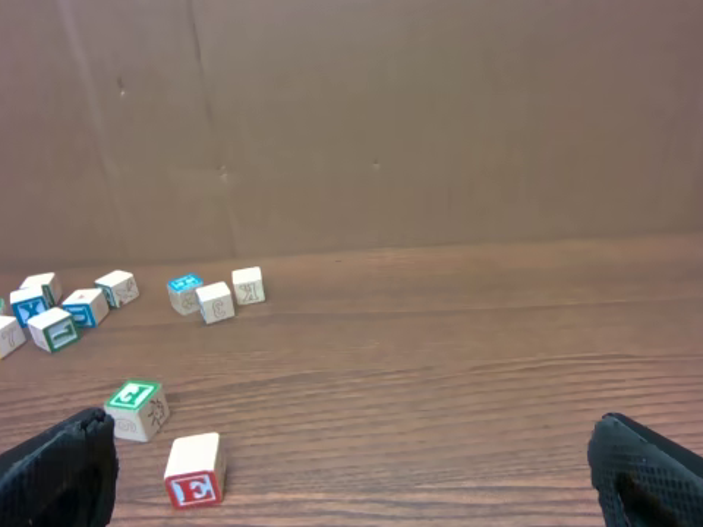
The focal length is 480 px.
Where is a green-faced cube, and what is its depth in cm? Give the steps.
Location: (135, 409)
Edges: (126, 381), (150, 438)
Size in the image = √((150 - 126)² + (438 - 381)²) = 62 px
Physical size ≈ 4.7 cm
Distance = focal length × physical size / size in the image = 480 × 4.7 / 62 = 36.4 cm
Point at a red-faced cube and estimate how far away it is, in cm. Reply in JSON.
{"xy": [194, 467], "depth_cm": 28.7}
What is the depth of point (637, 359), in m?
0.397
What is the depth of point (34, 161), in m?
0.589
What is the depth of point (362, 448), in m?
0.330
